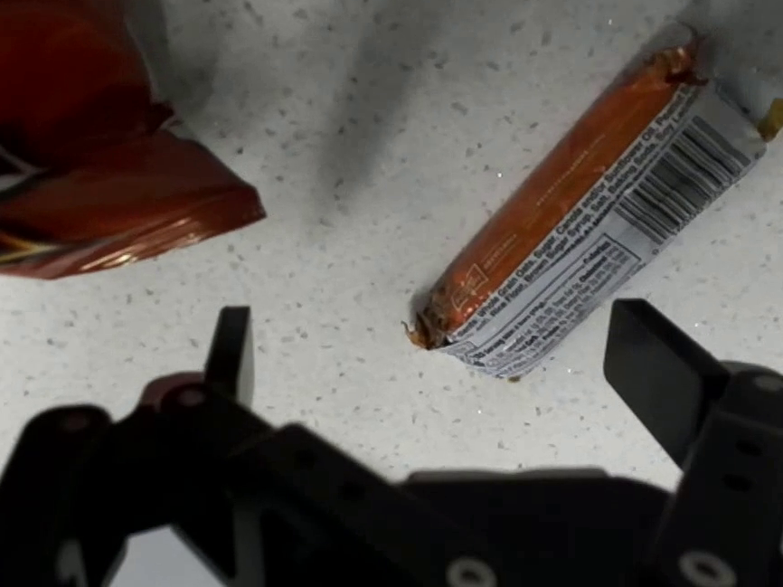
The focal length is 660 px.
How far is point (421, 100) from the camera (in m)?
0.188
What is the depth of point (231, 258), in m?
0.207
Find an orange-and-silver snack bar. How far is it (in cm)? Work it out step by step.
Location: (580, 224)
Edge pixels: (546, 157), (653, 259)
Span in pixels = √((653 − 546)² + (259 − 157)²) = 148 px
Actual span ≈ 4.2 cm
Distance from the camera = focal length × actual span ÷ span in pixels = 660 × 4.2 ÷ 148 = 18.7 cm
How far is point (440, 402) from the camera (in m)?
0.246
